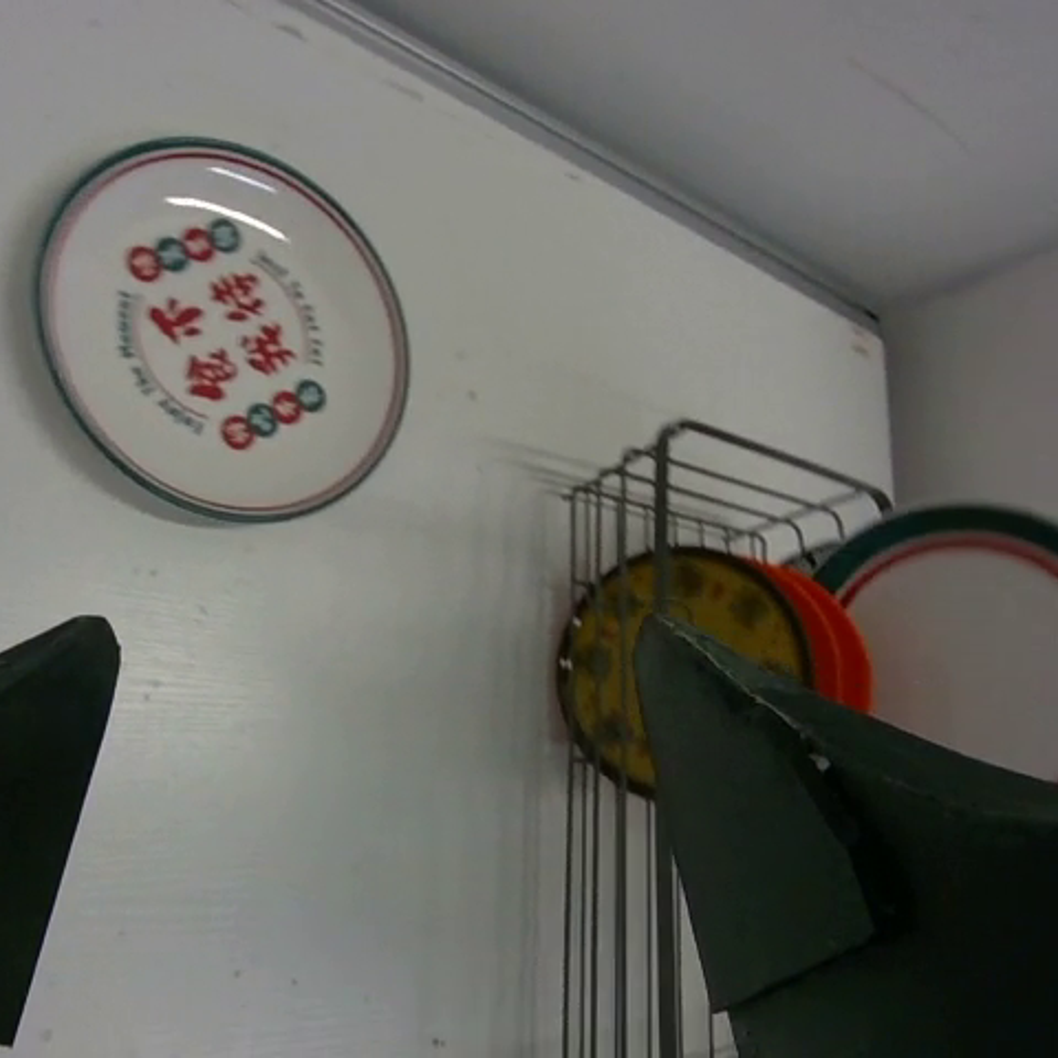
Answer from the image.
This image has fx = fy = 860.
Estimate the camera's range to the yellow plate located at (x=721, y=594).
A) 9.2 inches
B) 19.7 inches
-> B
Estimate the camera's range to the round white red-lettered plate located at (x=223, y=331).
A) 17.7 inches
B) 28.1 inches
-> A
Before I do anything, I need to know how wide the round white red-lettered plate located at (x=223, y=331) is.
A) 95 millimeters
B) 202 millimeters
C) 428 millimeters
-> B
